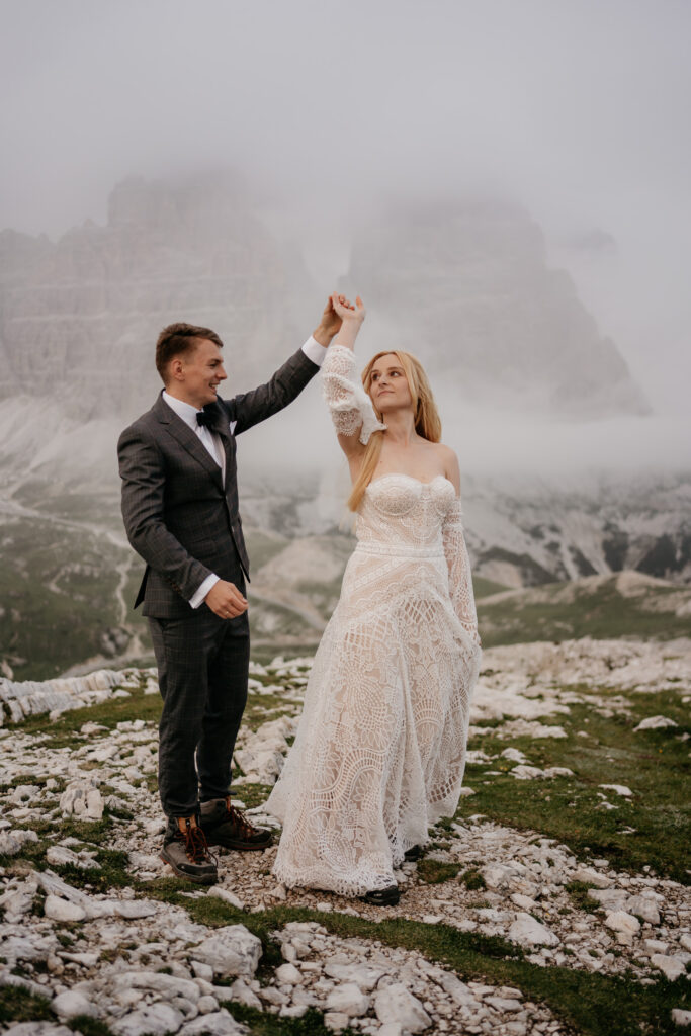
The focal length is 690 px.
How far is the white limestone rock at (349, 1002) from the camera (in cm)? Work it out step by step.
Endpoints: (325, 1001), (369, 1001)
True size ≈ 24.7 cm
Size in pixels = 369 - 325 = 44 px
Distance from the camera = focal length · true size / size in pixels = 690 · 24.7 / 44 = 387.3 cm
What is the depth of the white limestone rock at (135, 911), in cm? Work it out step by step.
Endpoints: (113, 910), (157, 909)
True size ≈ 29.3 cm
Size in pixels = √((157 - 113)² + (910 - 909)²) = 44 px
Distance from the camera = focal length · true size / size in pixels = 690 · 29.3 / 44 = 459.5 cm
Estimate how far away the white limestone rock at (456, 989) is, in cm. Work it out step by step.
Endpoints: (439, 972), (474, 1007)
True size ≈ 29.9 cm
Size in pixels = √((474 - 439)² + (1007 - 972)²) = 49 px
Distance from the camera = focal length · true size / size in pixels = 690 · 29.9 / 49 = 421.0 cm
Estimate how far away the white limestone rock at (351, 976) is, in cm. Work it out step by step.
Endpoints: (326, 964), (377, 984)
True size ≈ 33.2 cm
Size in pixels = √((377 - 326)² + (984 - 964)²) = 55 px
Distance from the camera = focal length · true size / size in pixels = 690 · 33.2 / 55 = 416.5 cm
